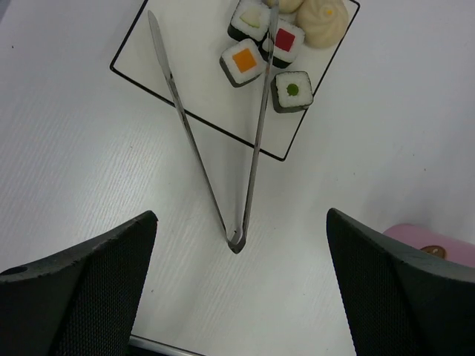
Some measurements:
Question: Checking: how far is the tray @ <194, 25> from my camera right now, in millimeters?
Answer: Approximately 330 mm

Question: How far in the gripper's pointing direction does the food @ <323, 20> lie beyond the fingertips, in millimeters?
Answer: Approximately 269 mm

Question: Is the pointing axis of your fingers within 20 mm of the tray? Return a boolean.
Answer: False

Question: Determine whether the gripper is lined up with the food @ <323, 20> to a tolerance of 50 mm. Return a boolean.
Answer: False

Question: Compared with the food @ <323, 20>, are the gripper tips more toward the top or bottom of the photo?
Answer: Bottom

